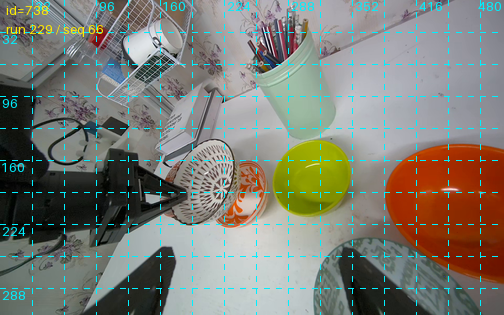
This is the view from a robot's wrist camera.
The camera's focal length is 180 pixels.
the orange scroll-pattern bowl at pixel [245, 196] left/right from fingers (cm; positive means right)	-1.7
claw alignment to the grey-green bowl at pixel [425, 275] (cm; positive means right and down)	(14.8, 6.6)
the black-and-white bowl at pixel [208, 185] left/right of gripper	left
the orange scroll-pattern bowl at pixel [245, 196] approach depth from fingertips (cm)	21.6
